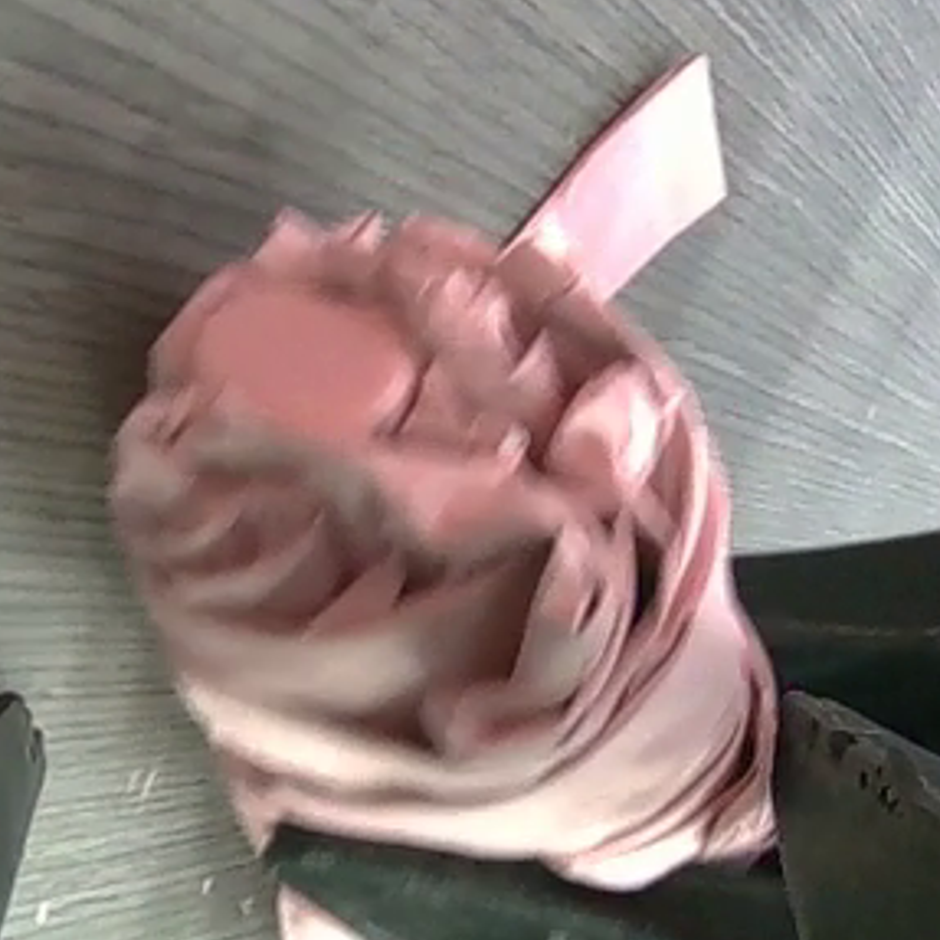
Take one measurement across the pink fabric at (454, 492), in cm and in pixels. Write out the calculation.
Physical span ≈ 5.8 cm
Edge pixels: (118, 525), (714, 468)
Apparent span = √((714 − 118)² + (525 − 468)²) = 599 px
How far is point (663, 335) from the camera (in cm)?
24.3
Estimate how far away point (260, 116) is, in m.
0.142
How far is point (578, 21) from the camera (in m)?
0.179
